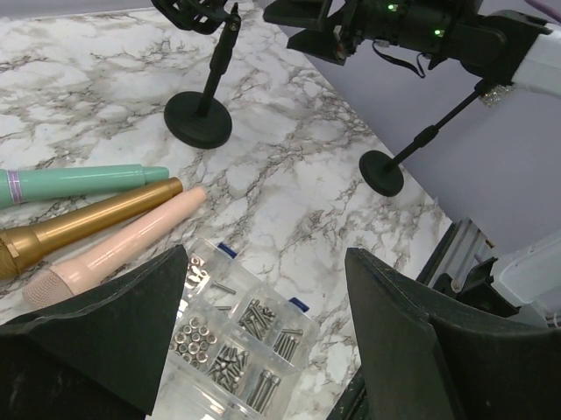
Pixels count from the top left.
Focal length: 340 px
To make the centring error on the green microphone near (41, 184) worse, should the camera be rotated left or right?
Answer: Right.
Gripper's leading side when heading for the pink microphone near (79, 275), camera view: right or left?
Answer: Left.
Which word, left or right, makes 'the pink microphone near (79, 275) is not to the ___ of the gripper' false from the camera's view?
Answer: Left.
